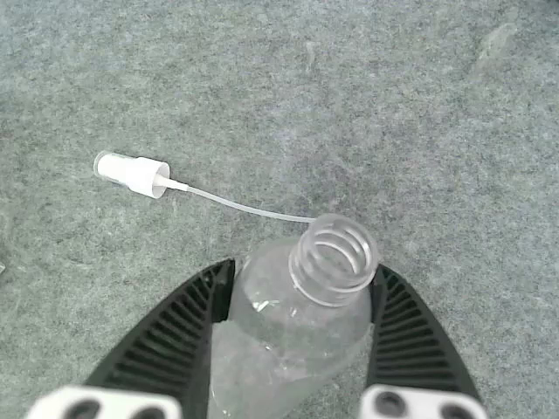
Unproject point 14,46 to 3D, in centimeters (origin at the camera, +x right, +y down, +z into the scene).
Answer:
(-22.7, -13.6, 32.4)

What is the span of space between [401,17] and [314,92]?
121 mm

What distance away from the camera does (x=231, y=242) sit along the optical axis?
0.263 metres

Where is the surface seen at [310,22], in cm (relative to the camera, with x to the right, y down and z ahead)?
(2.0, -16.7, 35.1)

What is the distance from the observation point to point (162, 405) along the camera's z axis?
7.3 cm

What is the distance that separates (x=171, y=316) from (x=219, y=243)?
160 mm

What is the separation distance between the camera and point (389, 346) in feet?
0.327

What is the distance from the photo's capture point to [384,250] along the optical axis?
0.882 ft

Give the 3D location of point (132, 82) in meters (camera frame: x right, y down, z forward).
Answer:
(-0.124, -0.102, 0.314)

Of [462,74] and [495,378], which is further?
[462,74]

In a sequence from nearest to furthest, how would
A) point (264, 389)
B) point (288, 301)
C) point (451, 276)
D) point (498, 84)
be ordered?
1. point (288, 301)
2. point (264, 389)
3. point (451, 276)
4. point (498, 84)

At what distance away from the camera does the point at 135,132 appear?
0.295 m

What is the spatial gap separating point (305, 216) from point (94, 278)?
140 millimetres

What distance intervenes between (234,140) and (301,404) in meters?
0.185

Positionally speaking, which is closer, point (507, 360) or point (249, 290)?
point (249, 290)

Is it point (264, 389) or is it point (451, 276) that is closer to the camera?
point (264, 389)

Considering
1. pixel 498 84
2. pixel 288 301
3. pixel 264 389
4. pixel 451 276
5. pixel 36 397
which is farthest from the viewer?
pixel 498 84

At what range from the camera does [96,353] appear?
0.228m

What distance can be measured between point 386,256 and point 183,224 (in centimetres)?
13.9

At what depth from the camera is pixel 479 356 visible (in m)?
0.248

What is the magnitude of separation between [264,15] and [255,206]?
18.6 centimetres

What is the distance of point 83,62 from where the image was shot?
1.052ft

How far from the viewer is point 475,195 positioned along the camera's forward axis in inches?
11.46
